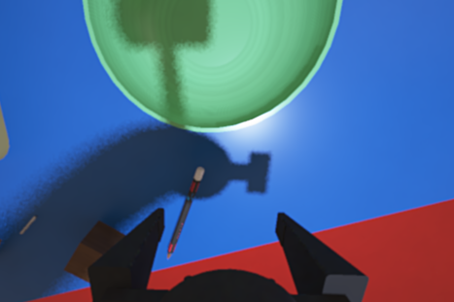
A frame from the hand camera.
Operator: Does the robot need to move its hand up or down, as its camera sees things, to point at the block at (92, 249)?
Robot: Move the hand down.
Operator: Does the robot need to move its hand up or down, as its camera sees things, to point at the bowl at (212, 25)?
Robot: Move the hand up.
Operator: Does the robot need to move its hand up or down, as its camera sees things, to point at the driver bit at (28, 224)?
Robot: Move the hand down.
